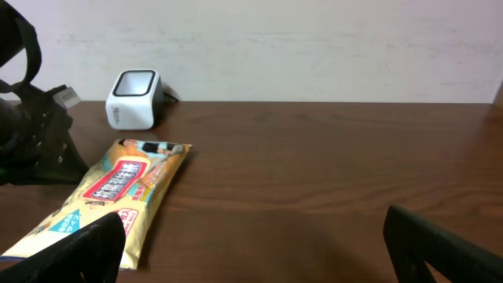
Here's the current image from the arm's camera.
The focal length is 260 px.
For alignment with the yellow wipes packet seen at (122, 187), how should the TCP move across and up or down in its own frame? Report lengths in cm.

15 cm left / 10 cm down.

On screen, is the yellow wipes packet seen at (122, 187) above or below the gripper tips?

Above.

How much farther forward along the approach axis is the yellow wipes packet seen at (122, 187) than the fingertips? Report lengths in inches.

Approx. 7 in.

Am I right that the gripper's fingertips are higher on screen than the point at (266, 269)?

Yes.

